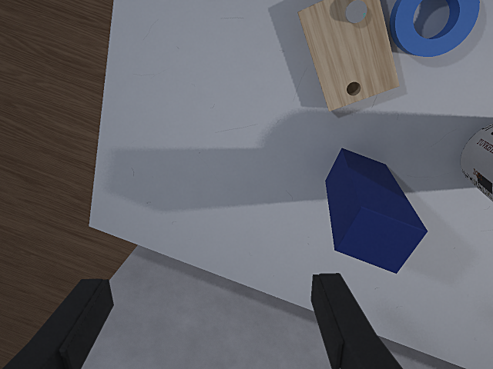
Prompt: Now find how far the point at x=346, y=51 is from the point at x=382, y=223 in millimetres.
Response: 147mm

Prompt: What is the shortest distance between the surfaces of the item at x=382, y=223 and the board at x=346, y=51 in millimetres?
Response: 42mm

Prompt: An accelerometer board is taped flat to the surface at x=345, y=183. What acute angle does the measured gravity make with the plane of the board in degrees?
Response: 0°

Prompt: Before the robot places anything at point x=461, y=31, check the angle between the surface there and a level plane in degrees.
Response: 0°

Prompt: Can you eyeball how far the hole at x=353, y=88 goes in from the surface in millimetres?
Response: 15mm

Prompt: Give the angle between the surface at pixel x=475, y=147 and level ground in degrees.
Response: 90°

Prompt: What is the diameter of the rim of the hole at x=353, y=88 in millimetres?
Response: 12mm

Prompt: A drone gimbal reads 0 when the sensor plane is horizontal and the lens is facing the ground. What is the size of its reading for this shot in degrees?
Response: 27°

